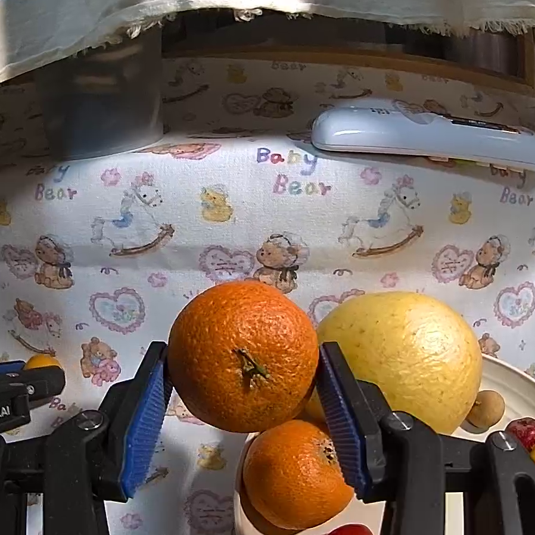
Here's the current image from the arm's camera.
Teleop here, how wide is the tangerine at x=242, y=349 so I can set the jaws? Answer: about 4.6 centimetres
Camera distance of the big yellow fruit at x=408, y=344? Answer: about 13.0 centimetres
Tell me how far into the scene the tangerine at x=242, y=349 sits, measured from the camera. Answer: about 10.1 centimetres
